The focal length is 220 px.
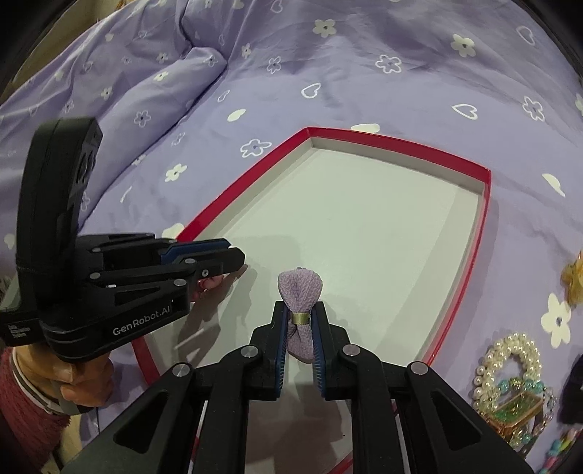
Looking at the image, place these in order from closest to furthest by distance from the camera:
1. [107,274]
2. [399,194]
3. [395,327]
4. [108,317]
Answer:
[108,317] < [107,274] < [395,327] < [399,194]

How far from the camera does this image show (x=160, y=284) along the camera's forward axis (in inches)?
3.88

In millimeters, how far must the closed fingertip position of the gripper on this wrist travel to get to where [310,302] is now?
19

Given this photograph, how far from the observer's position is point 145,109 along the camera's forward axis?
0.371 m

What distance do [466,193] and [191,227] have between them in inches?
10.03

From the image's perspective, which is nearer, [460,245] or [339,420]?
[339,420]

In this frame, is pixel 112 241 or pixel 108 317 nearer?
pixel 108 317

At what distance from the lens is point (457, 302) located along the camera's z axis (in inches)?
3.52

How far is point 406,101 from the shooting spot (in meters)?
0.220

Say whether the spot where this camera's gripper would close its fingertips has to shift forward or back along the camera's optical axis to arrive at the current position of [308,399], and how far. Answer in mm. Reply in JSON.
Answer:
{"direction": "back", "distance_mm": 23}

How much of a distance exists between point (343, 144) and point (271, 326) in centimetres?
20.8

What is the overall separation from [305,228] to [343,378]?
132mm

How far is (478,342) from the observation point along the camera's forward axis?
0.303ft

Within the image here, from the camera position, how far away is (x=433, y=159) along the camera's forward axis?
163 millimetres

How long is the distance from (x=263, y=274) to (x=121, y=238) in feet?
0.384

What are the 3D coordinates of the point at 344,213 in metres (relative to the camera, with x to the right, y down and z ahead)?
(0.040, -0.030, 0.179)

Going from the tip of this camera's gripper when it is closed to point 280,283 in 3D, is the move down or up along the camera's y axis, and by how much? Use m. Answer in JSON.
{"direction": "up", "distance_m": 0.018}

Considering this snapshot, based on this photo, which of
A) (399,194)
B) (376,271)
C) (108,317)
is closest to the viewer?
(108,317)

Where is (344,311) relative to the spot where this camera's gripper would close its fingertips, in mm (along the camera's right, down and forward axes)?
(29, 1, 4)

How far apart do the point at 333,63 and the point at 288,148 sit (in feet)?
0.687

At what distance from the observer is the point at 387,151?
0.193 m

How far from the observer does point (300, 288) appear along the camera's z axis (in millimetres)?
116

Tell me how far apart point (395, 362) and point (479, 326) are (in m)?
0.060

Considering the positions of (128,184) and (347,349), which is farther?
(128,184)

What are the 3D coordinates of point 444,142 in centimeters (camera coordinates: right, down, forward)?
(15.8, -11.5, 17.9)

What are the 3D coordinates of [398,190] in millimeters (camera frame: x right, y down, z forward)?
(88, -52, 175)

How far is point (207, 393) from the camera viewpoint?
6.2cm
